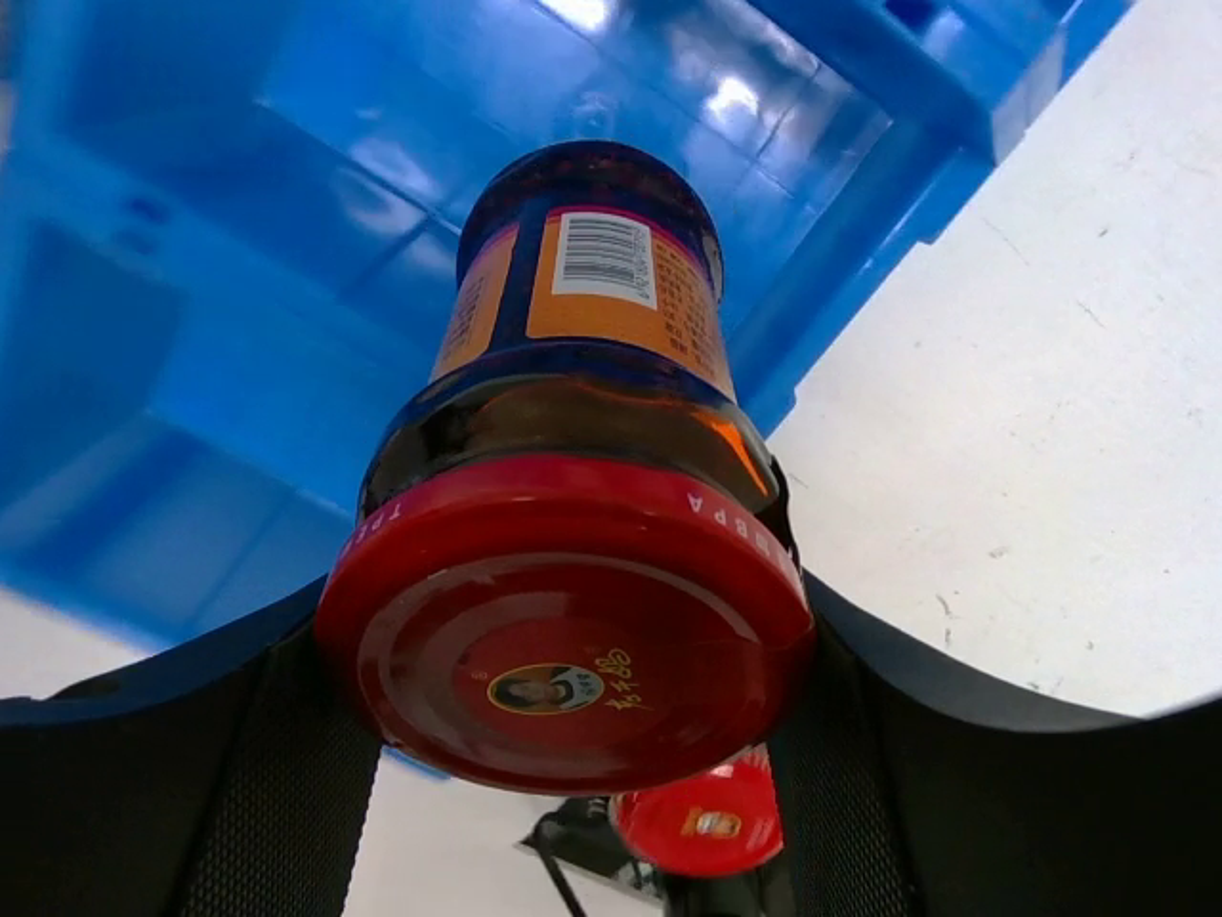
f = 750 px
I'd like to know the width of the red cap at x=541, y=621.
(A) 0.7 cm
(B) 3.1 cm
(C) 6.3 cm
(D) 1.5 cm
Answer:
C
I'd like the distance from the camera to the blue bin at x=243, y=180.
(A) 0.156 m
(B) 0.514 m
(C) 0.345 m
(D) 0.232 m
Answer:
D
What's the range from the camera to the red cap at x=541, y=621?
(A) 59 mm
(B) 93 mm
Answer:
B
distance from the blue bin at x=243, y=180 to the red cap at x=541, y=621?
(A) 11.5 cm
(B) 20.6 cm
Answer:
B
